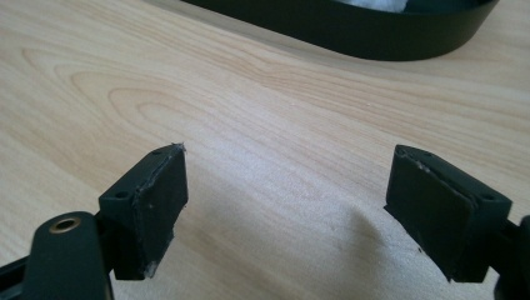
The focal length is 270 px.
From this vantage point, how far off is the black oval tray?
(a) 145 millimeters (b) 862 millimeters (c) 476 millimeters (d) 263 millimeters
a
